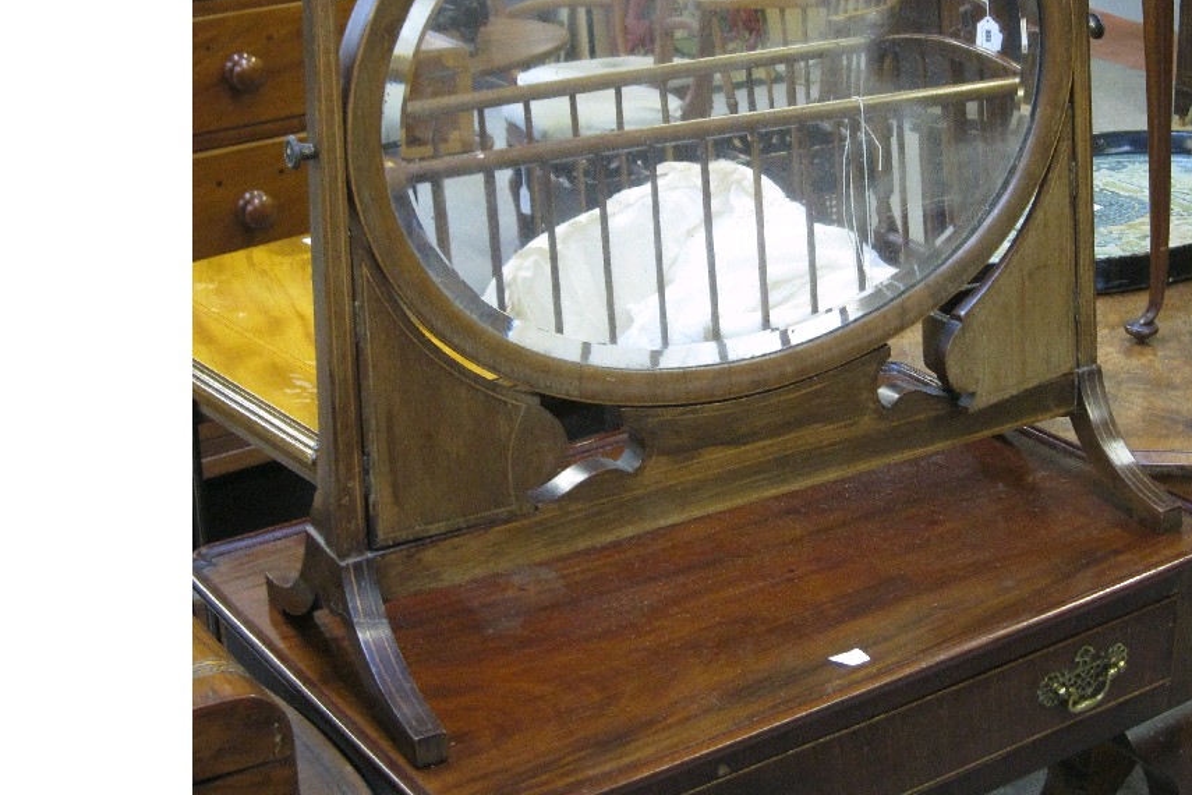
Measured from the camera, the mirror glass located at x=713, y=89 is 201 cm away.
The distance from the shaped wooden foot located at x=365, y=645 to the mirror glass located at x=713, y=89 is 47 cm.
